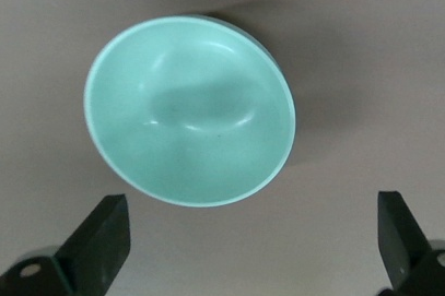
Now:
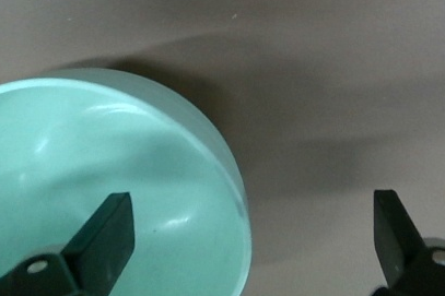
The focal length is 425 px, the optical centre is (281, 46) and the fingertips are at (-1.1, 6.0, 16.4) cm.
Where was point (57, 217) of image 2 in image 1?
[163, 120]
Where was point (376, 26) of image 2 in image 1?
[379, 1]
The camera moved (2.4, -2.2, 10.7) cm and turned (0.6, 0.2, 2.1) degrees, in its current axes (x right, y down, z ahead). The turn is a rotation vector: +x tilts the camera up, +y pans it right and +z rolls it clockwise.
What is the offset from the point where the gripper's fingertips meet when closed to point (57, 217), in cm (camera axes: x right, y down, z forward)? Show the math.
Match in image 1: (163, 120)
Lens distortion: small
Without the rotation = (163, 120) rotated by (-0.6, -0.2, -2.1) degrees = (164, 129)
Parallax in x = 164 - 57 = 107 px
Pixels from centre = 164 - 281 = -117 px
Depth = (focal length * move right - pixels from centre * move ahead) / parallax = (425 * 2.4 - (-117) * 10.7) / 107 = (1020 - (-1251.9)) / 107 = 2271.9 / 107 = 21.2 cm
Right of the camera: about -11.3 cm
Down from the camera: about 8.7 cm
From the fingertips = (right, down, depth) - fingertips = (-11.3, 8.7, 21.2) - (-1.1, 6.0, 16.4) = (-10.2, 2.7, 4.8) cm
Between the fingers? no
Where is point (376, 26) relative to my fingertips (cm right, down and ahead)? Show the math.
Match in image 1: (379, 1)
Lens distortion: small
Without the rotation = (379, 1) rotated by (-0.6, -0.2, -2.1) degrees = (376, 2)
Parallax in y = 2 - 26 = -24 px
Pixels from centre = 2 - 46 = -44 px
Depth = (focal length * move down - pixels from centre * move ahead) / parallax = (425 * (-2.2) - (-44) * 10.7) / (-24) = (-935 - (-470.8)) / (-24) = -464.2 / (-24) = 19.3 cm
Right of the camera = (x - centre x) * depth / focal length = (376 - 281) * 19.3 / 425 = 4.3 cm
Down from the camera = (y - centre y) * depth / focal length = (26 - 46) * 19.3 / 425 = -0.9 cm
From the fingertips = (right, down, depth) - fingertips = (4.3, -0.9, 19.3) - (-1.1, 6.0, 16.4) = (5.4, -6.9, 2.9) cm
Between the fingers? no
